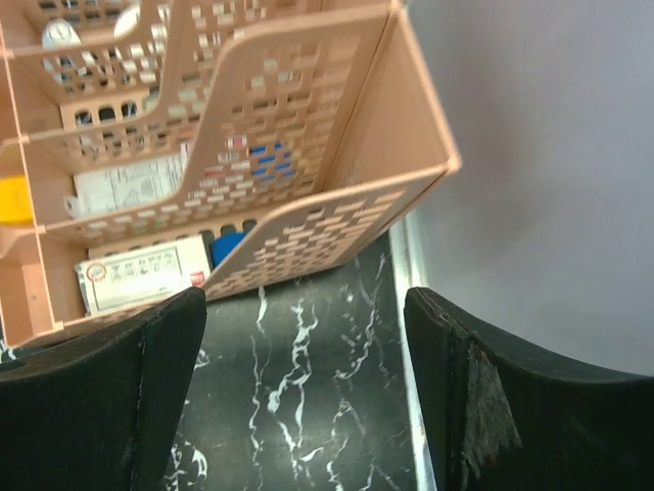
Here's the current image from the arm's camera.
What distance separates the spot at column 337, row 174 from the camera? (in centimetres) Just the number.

35.5

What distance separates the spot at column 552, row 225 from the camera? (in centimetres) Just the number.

27.1

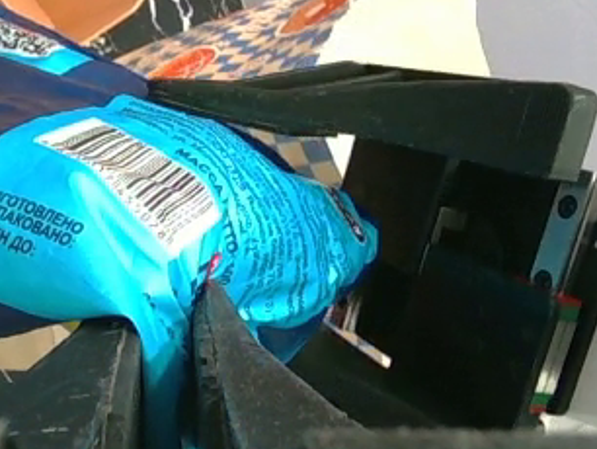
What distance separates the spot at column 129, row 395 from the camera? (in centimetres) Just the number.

8.5

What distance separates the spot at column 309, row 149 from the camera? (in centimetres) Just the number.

32.6

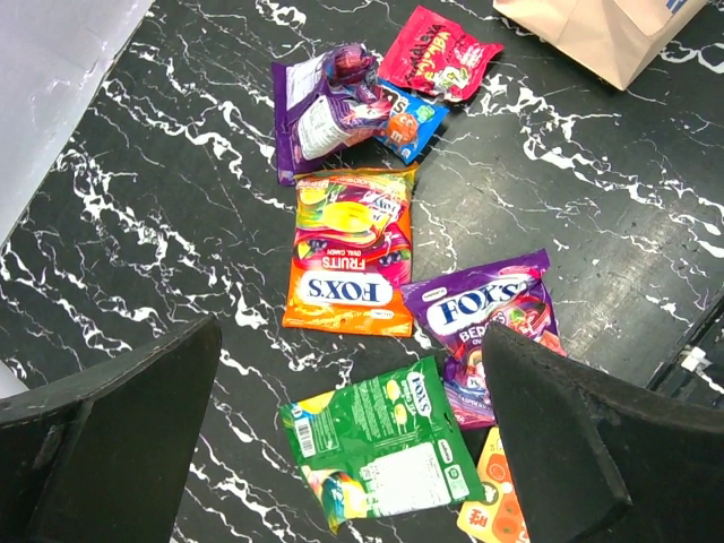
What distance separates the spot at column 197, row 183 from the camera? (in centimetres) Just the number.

52.2

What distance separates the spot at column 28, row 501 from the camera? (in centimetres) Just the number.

6.5

